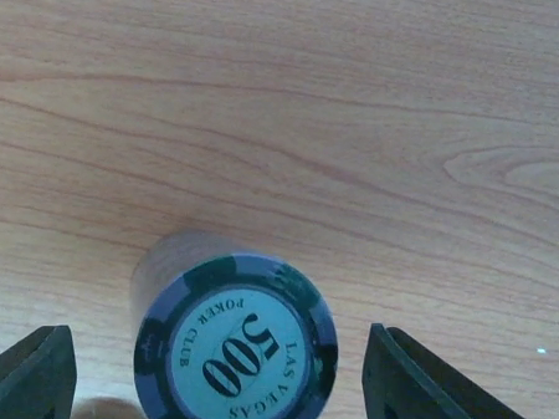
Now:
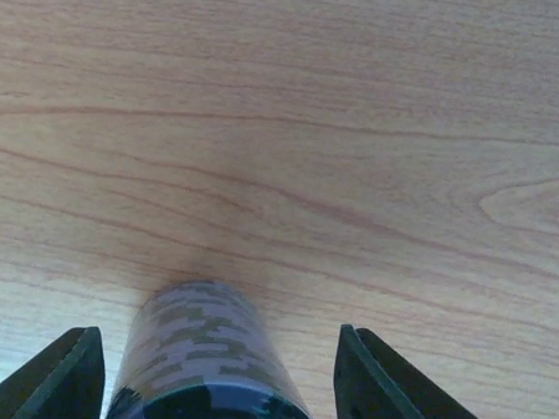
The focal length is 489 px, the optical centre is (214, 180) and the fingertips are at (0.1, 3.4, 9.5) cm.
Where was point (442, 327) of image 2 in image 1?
[418, 270]
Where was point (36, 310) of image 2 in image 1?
[70, 255]
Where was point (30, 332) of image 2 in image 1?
[64, 275]
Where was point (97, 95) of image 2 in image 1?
[128, 65]
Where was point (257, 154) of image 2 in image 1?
[264, 120]
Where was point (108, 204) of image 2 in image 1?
[136, 160]
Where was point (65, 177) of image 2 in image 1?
[97, 135]
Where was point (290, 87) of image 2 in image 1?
[290, 64]
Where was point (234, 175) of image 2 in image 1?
[244, 137]
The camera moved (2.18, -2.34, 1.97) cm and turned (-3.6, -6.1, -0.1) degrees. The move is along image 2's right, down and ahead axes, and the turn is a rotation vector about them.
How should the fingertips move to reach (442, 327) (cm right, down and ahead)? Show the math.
Same point in image 1: (418, 270)
Lens distortion: small
Corrected for the turn = (418, 270) rotated by (3.6, 6.1, 0.1) degrees = (480, 243)
Shift in y = 243 − 327 = -84 px
Pixels from centre = 243 − 180 = 63 px
Depth = (focal length × move down − pixels from centre × move ahead) / shift = (489 × (-2.34) − 63 × 1.97) / (-84) = (-1144.26 − 124.11) / (-84) = -1268.37 / (-84) = 15.1 cm
Right of the camera = (x − centre x) × depth / focal length = (442 − 214) × 15.1 / 489 = 7.0 cm
Down from the camera = (y − centre y) × depth / focal length = (327 − 180) × 15.1 / 489 = 4.5 cm
From the fingertips = (right, down, depth) − fingertips = (7.0, 4.5, 15.1) − (0.1, 3.4, 9.5) = (6.9, 1.1, 5.6) cm
Would closing now pinch that exact spot? no
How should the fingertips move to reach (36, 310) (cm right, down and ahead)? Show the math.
Same point in image 1: (70, 255)
Lens distortion: small
Corrected for the turn = (70, 255) rotated by (3.6, 6.1, 0.1) degrees = (126, 222)
Shift in x = 126 − 36 = 90 px
Pixels from centre = 126 − 214 = -88 px
Depth = (focal length × move right − pixels from centre × move ahead) / shift = (489 × 2.18 − (-88) × 1.97) / 90 = (1066.02 − (-173.36)) / 90 = 1239.38 / 90 = 13.8 cm
Right of the camera = (x − centre x) × depth / focal length = (36 − 214) × 13.8 / 489 = -5.0 cm
Down from the camera = (y − centre y) × depth / focal length = (310 − 180) × 13.8 / 489 = 3.7 cm
From the fingertips = (right, down, depth) − fingertips = (-5.0, 3.7, 13.8) − (0.1, 3.4, 9.5) = (-5.1, 0.3, 4.3) cm
Would closing now pinch that exact spot? no
